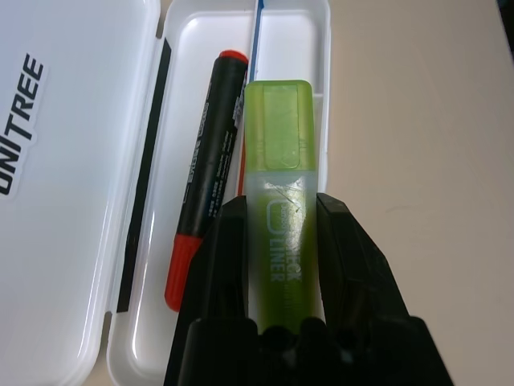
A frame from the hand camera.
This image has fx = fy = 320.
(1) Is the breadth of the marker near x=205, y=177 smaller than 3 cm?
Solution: yep
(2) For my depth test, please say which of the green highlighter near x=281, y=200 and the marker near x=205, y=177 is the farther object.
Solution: marker
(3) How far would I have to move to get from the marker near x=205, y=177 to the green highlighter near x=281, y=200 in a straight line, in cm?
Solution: 5.2
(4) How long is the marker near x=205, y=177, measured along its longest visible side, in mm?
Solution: 126
